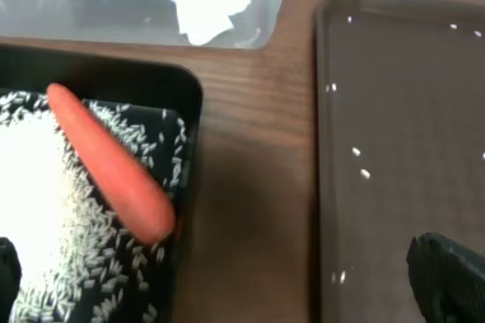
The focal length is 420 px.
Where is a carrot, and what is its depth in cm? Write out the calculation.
Position in the image: (134, 195)
Opposite edges: (90, 173), (125, 148)
Span in the image = sqrt((125 - 90)**2 + (173 - 148)**2) = 43 px
True span ~ 2.6 cm
Distance from the camera = focal length * true span / span in the image = 420 * 2.6 / 43 = 25.4 cm
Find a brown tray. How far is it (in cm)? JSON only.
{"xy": [469, 96], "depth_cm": 34.0}
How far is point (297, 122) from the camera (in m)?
0.32
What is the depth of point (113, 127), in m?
0.30
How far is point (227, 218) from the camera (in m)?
0.27
